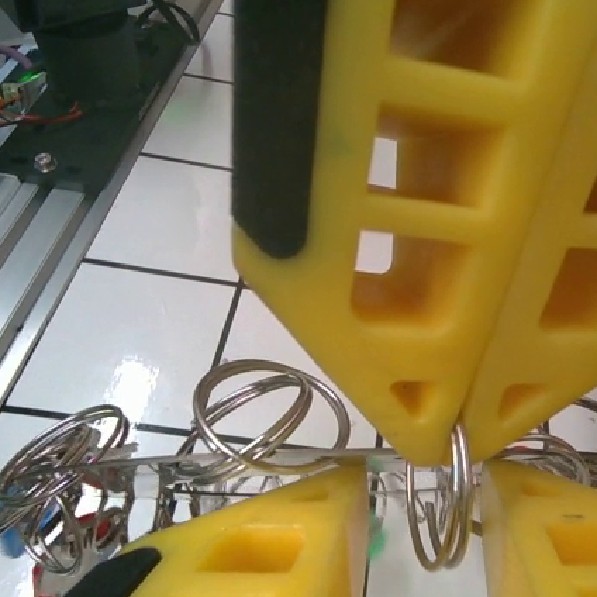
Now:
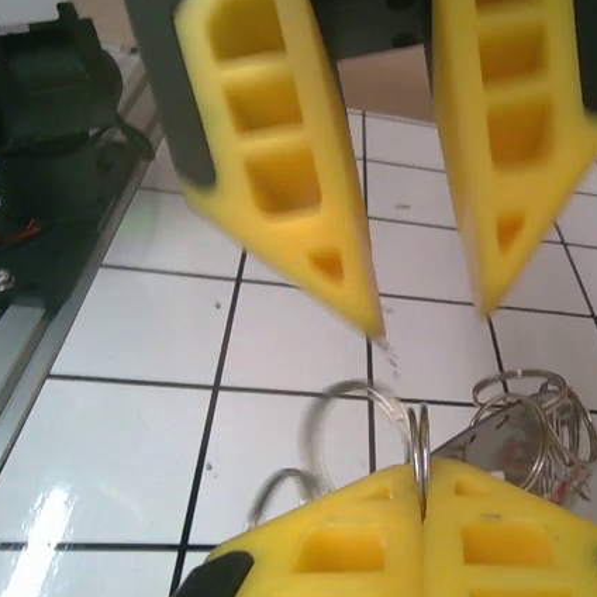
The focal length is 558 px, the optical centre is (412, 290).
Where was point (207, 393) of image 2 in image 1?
[231, 290]
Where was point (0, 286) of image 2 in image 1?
[43, 168]
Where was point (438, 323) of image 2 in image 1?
hidden
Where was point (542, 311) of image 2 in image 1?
hidden
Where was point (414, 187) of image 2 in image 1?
hidden
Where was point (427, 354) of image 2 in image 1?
hidden
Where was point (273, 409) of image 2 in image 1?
hidden
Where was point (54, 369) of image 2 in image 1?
[89, 254]
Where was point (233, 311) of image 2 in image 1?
hidden
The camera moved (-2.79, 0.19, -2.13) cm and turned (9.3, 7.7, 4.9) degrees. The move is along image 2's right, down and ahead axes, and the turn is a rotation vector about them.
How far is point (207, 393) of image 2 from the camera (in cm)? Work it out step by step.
In image 1: (231, 290)
Lens distortion: small
With the camera's turn undone = (231, 290) rotated by (-9.3, -7.7, -4.9) degrees = (145, 404)
Shift in x = 145 - 207 = -62 px
Pixels from centre = 145 - 412 = -267 px
Depth = (focal length × move right - pixels from centre × move ahead) / shift = (558 × (-2.79) - (-267) × (-2.13)) / (-62) = (-1556.82 - 568.71) / (-62) = -2125.53 / (-62) = 34.3 cm
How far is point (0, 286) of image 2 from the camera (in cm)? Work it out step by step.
In image 1: (43, 168)
Lens distortion: small
With the camera's turn undone = (43, 168) rotated by (-9.3, -7.7, -4.9) degrees = (-74, 290)
Shift in x = -74 - 0 = -74 px
Pixels from centre = -74 - 412 = -486 px
Depth = (focal length × move right - pixels from centre × move ahead) / shift = (558 × (-2.79) - (-486) × (-2.13)) / (-74) = (-1556.82 - 1035.18) / (-74) = -2592 / (-74) = 35.0 cm
